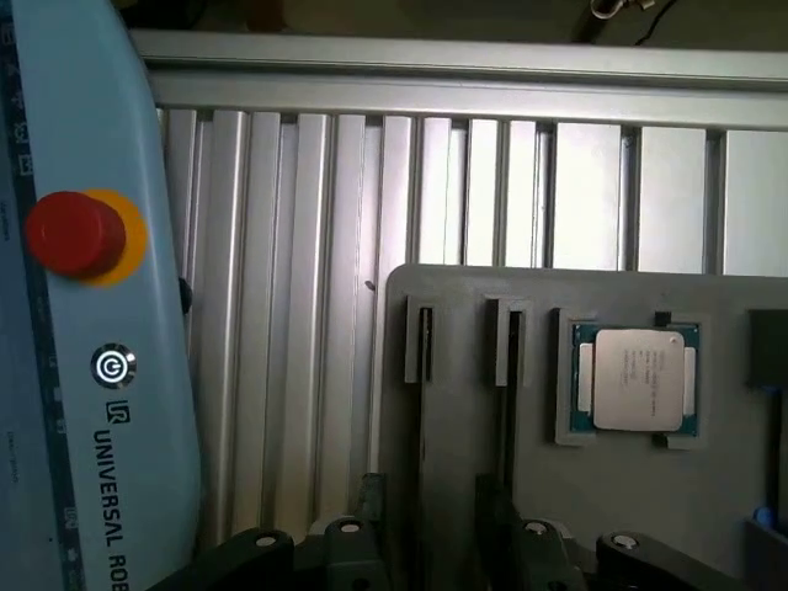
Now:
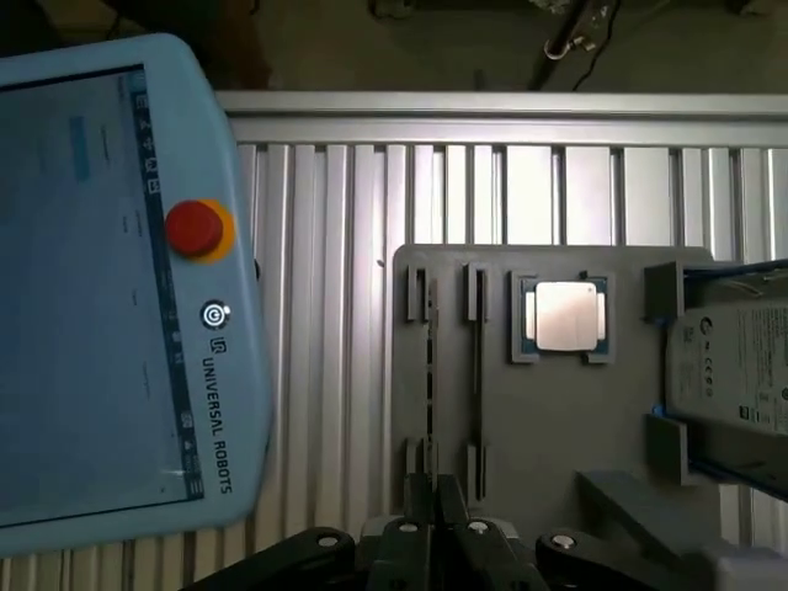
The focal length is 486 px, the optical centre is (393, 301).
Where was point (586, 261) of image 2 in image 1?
[668, 297]
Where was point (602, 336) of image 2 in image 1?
[690, 411]
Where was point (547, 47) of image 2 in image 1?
[594, 2]
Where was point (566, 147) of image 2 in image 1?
[644, 127]
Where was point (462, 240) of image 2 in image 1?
[487, 258]
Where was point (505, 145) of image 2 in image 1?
[555, 122]
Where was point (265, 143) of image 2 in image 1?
[209, 108]
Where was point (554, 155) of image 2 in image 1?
[625, 138]
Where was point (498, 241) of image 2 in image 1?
[538, 261]
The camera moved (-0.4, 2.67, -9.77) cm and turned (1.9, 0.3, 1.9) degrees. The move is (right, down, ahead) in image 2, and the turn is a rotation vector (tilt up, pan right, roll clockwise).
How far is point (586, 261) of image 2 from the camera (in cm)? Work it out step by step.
Same point in image 1: (668, 297)
Lens distortion: small
With the camera's turn undone = (668, 297) rotated by (-1.9, -0.3, -1.9) degrees = (665, 304)
Parallax in x = 665 - 586 = 79 px
Pixels from centre = 665 - 393 = 272 px
Depth = (focal length * move right - pixels from centre * move ahead) / parallax = (486 * (-0.4) - 272 * (-9.77)) / 79 = (-194.4 - (-2657.44)) / 79 = 2463.04 / 79 = 31.2 cm
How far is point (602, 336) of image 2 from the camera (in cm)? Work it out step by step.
Same point in image 1: (690, 411)
Lens distortion: small
With the camera's turn undone = (690, 411) rotated by (-1.9, -0.3, -1.9) degrees = (693, 418)
Parallax in x = 693 - 602 = 91 px
Pixels from centre = 693 - 393 = 300 px
Depth = (focal length * move right - pixels from centre * move ahead) / parallax = (486 * (-0.4) - 300 * (-9.77)) / 91 = (-194.4 - (-2931)) / 91 = 2736.6 / 91 = 30.1 cm
